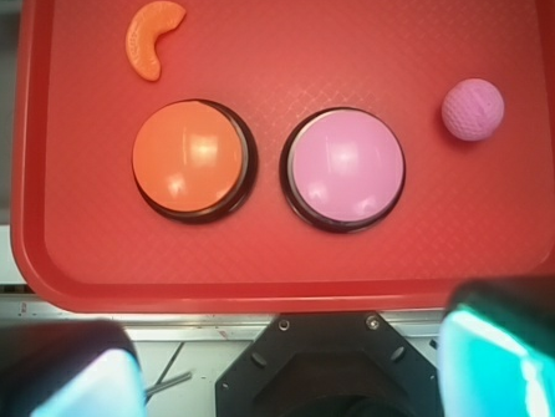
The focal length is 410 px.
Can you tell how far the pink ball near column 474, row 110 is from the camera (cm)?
Roughly 26 cm.
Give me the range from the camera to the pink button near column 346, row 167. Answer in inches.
Looks like 10 in.
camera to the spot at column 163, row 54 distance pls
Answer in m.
Depth: 0.31 m.
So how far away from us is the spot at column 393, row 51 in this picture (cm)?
I'd say 30 cm.
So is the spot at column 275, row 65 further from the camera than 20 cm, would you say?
Yes
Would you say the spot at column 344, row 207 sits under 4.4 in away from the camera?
No
